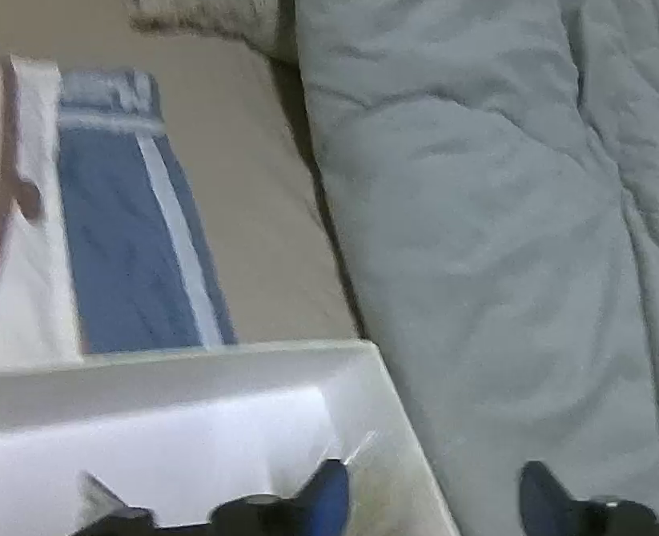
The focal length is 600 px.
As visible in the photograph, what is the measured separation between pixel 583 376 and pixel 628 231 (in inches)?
4.89

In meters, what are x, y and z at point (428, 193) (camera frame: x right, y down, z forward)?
(0.058, -0.044, 0.348)

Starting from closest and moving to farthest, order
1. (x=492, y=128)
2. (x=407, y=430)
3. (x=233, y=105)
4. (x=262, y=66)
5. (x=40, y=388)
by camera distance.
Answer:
(x=40, y=388), (x=407, y=430), (x=492, y=128), (x=233, y=105), (x=262, y=66)

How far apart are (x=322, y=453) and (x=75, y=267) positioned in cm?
15.6

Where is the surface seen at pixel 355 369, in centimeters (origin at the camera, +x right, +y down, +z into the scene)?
(1.3, 5.2, 30.6)

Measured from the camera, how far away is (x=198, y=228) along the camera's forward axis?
31.9 cm

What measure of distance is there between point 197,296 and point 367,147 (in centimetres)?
14.5

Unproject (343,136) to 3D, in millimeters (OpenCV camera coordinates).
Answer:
(7, -85, 384)

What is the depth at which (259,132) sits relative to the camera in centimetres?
43.5

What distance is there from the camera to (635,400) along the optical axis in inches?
11.70

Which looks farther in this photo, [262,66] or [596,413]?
[262,66]

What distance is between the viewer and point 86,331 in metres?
0.255

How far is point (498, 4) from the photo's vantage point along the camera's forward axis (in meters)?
0.397

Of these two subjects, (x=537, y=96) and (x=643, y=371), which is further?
(x=537, y=96)

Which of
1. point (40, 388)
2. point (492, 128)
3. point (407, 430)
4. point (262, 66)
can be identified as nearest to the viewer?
point (40, 388)

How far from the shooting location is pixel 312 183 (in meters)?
0.432

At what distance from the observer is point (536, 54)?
0.398 metres

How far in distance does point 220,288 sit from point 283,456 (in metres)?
0.102

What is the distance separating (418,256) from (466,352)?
0.203ft

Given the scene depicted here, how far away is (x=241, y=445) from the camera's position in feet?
0.902

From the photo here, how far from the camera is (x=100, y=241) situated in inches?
11.11

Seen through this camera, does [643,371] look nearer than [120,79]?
Yes

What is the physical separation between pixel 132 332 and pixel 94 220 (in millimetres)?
62
